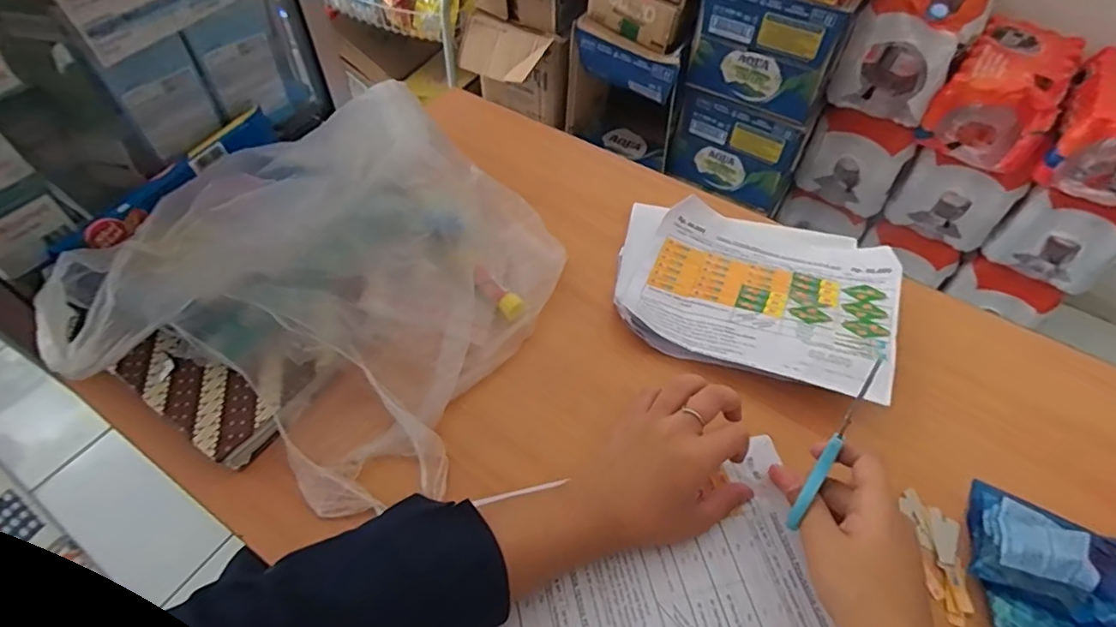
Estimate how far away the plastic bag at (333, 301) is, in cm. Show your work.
Endpoints: (53, 264), (447, 478)
Actual size: about 34.9 cm
Apparent size = sqrt((447 - 53)^2 + (478 - 264)^2) = 448 px
Focal length: about 560 px
Depth = focal length * actual size / apparent size = 560 * 34.9 / 448 = 43.6 cm
